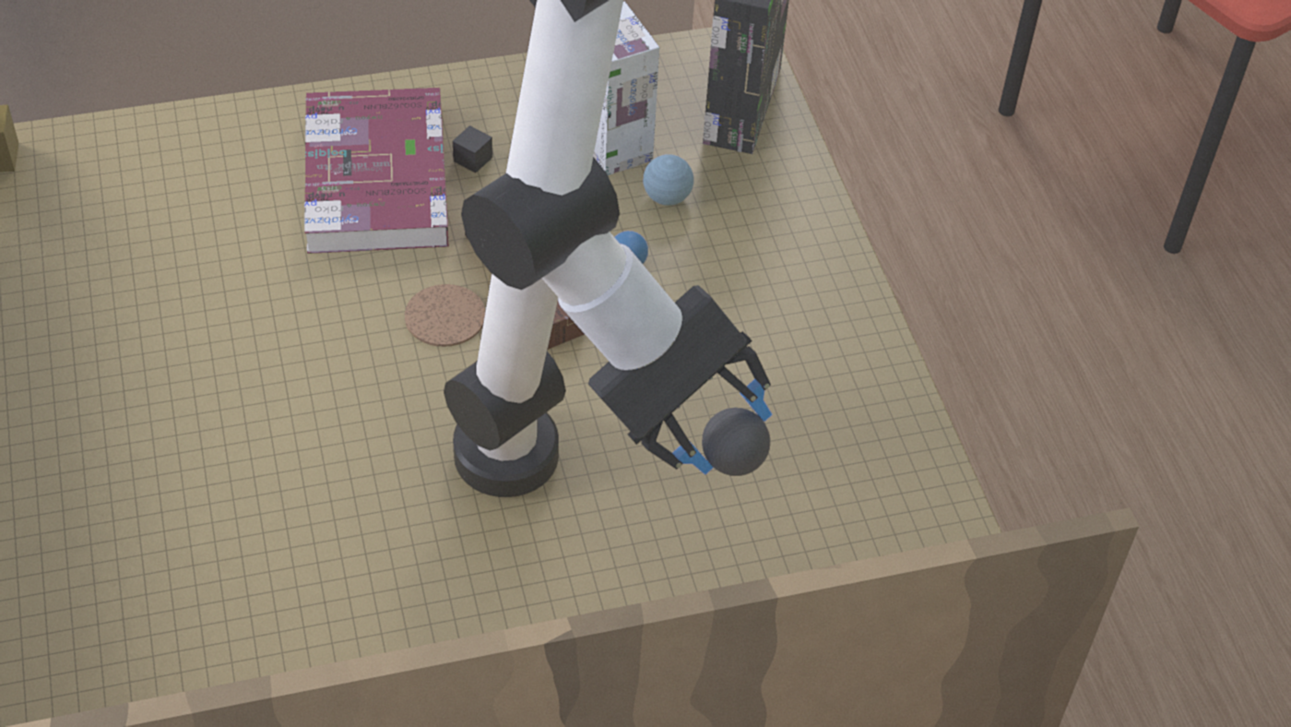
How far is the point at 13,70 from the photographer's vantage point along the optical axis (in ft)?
8.517

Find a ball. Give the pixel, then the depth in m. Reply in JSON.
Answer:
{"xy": [736, 441], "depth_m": 1.579}

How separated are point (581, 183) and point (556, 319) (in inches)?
24.13

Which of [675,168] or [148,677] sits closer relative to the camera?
[148,677]

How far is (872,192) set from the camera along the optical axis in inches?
122.59

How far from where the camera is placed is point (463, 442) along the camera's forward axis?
75.60 inches

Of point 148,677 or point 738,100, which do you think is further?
point 738,100

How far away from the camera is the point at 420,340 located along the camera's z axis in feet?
6.720

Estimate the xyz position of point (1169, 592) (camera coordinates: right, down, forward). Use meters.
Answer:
(0.710, 0.310, 2.637)

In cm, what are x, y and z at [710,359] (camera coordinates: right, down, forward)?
(5.2, -0.3, 154.3)

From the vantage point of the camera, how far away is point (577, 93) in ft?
4.550

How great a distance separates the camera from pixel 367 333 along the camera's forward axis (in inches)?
80.82

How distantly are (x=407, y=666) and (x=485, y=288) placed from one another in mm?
665

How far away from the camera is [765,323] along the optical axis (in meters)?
2.084

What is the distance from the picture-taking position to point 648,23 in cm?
281.5

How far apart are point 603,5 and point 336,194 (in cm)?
83.2

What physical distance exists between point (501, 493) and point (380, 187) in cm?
42.6

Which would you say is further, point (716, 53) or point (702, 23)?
point (702, 23)
